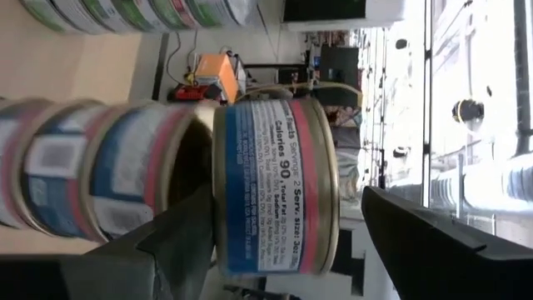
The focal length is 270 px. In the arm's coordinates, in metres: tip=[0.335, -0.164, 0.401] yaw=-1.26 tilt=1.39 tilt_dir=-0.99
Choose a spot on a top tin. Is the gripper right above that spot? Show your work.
Top tin: at (275, 185)
Going straight down, the gripper lands at: (64, 185)
Error right in the picture ≈ -0.018 m (measured parallel to the ground, though from here the point appears right of the landing spot)
Error up in the picture ≈ 0.009 m
Picture right, in the arm's axes = (cos(yaw), sin(yaw)) = (cos(-1.26), sin(-1.26)) = (0.306, -0.952)
Picture up, in the arm's axes = (-sin(yaw), cos(yaw)) = (0.952, 0.306)
Move = error right × picture right + error up × picture up = -0.018 × (0.306, -0.952) + 0.009 × (0.952, 0.306) = (0.003, 0.020) m
Target = tip + move = (0.335, -0.164) + (0.003, 0.020) = (0.338, -0.144) m
Length of the move = √(0.003² + 0.020²) = 0.02022 m
Lined up (within 0.02 m)? 0.02022 ≥ 0.02, so no
